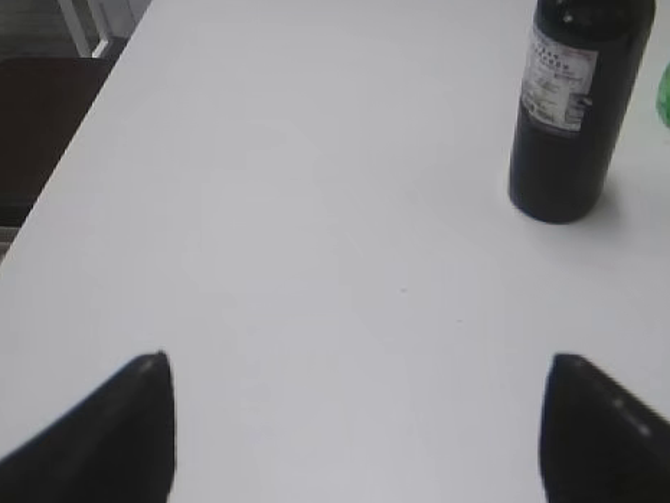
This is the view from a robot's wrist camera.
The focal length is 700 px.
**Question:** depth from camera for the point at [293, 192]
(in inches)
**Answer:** Estimated at 19.1 in.

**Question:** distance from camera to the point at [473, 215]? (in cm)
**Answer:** Approximately 46.2 cm.

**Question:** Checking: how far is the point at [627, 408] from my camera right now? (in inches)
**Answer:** Roughly 3.9 in from the viewpoint.

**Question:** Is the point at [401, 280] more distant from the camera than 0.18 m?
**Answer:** yes

